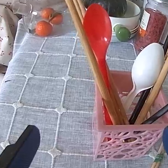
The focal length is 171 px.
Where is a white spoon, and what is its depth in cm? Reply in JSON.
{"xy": [148, 63], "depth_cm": 17.2}
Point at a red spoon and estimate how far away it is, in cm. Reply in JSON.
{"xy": [98, 30], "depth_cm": 15.0}
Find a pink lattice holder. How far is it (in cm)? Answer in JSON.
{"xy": [130, 143], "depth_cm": 17.7}
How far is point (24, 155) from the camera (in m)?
0.08
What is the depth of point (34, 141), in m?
0.10
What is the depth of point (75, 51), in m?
0.37
